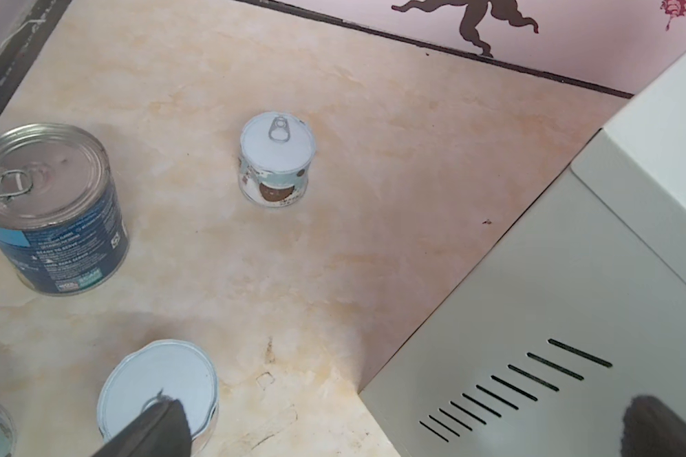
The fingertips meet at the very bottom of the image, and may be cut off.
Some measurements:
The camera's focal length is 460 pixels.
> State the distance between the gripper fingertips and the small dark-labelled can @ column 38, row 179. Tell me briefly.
35.1cm.
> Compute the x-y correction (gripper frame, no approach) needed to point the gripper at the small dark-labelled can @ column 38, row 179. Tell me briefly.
It's 25.5cm to the left and 6.9cm down.
